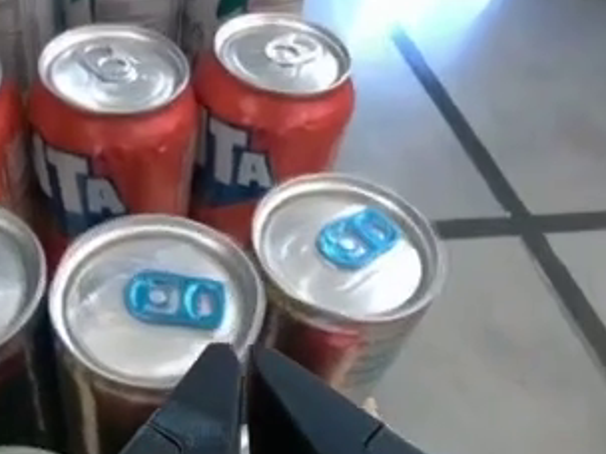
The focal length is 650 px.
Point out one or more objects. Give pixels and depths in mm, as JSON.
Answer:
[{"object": "red cans", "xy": [100, 82], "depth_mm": 225}]

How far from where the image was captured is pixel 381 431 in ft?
0.24

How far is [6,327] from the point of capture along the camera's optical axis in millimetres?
139

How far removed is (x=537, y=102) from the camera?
240.2 centimetres

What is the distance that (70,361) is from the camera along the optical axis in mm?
142

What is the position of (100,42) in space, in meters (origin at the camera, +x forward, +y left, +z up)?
(0.238, 0.076, 0.069)

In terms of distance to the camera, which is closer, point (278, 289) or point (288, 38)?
point (278, 289)

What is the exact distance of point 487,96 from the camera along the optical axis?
2.36 meters

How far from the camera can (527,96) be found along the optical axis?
2.41 meters

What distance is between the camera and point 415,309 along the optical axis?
0.17 meters

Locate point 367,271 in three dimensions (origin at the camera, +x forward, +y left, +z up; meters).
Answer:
(0.173, -0.016, -0.012)

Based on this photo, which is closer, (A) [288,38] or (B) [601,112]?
(A) [288,38]

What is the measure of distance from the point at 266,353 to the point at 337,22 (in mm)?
2581

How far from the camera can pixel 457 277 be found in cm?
172.2

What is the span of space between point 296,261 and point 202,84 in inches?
4.26

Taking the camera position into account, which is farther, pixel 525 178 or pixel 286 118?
pixel 525 178

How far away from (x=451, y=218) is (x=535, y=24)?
51.61 inches

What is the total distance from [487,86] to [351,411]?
2.47m
